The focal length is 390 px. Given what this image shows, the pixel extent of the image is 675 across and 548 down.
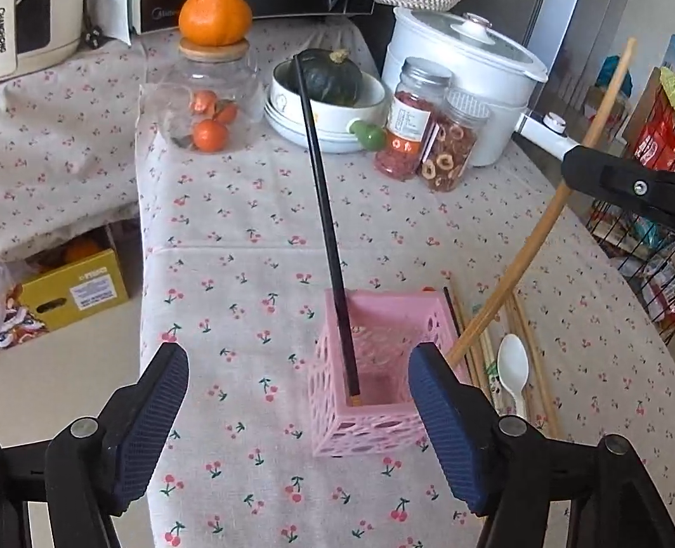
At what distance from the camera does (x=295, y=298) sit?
336 mm

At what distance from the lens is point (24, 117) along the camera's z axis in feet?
1.165

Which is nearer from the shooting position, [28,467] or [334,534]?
[28,467]

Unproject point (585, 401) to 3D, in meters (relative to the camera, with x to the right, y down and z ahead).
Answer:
(0.253, 0.131, 0.322)

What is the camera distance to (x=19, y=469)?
5.6 centimetres

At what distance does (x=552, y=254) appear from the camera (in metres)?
0.463

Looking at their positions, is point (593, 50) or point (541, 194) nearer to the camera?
point (541, 194)

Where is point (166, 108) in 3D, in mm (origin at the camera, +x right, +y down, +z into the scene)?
(-210, -204, 419)

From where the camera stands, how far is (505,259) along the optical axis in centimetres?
43.5

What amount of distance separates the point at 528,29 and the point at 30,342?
1.095m

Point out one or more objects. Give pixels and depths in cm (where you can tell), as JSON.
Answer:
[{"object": "pink basket", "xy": [372, 417], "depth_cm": 18.0}, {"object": "white spoon", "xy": [511, 369], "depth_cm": 32.6}, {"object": "black chopstick", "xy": [326, 226]}]

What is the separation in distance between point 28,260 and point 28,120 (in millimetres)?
218

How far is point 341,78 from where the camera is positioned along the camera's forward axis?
438 millimetres

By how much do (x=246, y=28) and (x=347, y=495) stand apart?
45.2 centimetres

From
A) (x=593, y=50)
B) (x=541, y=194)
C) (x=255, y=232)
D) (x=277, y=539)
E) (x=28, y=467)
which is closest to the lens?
(x=28, y=467)

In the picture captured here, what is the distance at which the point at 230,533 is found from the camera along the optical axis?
203mm

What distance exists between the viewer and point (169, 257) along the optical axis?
0.327 metres

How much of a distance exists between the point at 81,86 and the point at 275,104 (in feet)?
0.912
